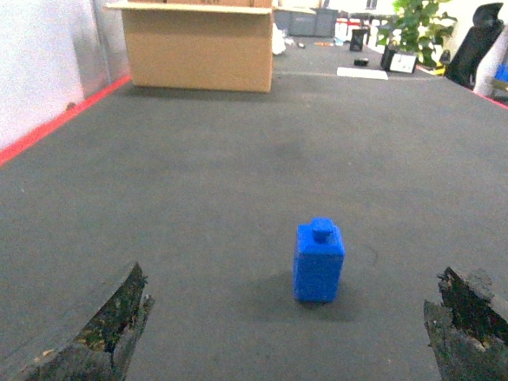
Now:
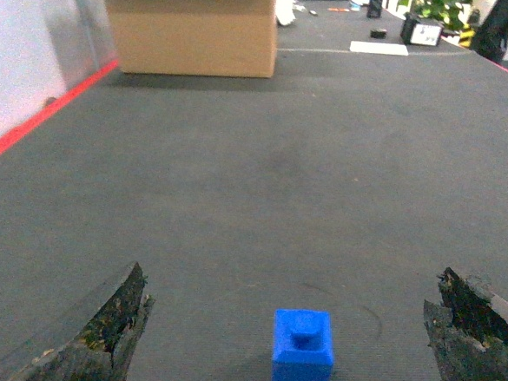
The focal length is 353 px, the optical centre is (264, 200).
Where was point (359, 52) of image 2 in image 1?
[345, 76]
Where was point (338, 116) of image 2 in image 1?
[330, 121]
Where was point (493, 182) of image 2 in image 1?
[464, 167]
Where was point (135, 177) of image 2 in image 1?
[158, 160]
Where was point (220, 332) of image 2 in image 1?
[247, 259]
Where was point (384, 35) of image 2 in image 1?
[366, 63]
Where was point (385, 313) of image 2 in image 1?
[381, 248]
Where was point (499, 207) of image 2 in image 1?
[470, 183]
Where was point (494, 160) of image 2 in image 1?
[465, 152]
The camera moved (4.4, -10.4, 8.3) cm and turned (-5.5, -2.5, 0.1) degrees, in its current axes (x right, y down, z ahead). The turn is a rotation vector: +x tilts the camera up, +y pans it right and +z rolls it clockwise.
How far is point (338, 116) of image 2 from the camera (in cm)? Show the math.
In image 1: (330, 121)
Lens distortion: small
Without the rotation = (330, 121) rotated by (5.5, 2.5, -0.1) degrees = (348, 83)
Parallax in y = 83 - 116 = -33 px
Pixels from centre = 83 - 200 = -117 px
Depth = (focal length × move down - pixels from centre × move ahead) / parallax = (353 × (-10.4) - (-117) × 8.3) / (-33) = (-3671.2 - (-971.1)) / (-33) = -2700.1 / (-33) = 81.8 cm
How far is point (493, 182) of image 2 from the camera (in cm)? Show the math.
In image 1: (464, 167)
Lens distortion: small
Without the rotation = (464, 167) rotated by (5.5, 2.5, -0.1) degrees = (488, 131)
Parallax in y = 131 - 182 = -51 px
Pixels from centre = 131 - 200 = -69 px
Depth = (focal length × move down - pixels from centre × move ahead) / parallax = (353 × (-10.4) - (-69) × 8.3) / (-51) = (-3671.2 - (-572.7)) / (-51) = -3098.5 / (-51) = 60.8 cm
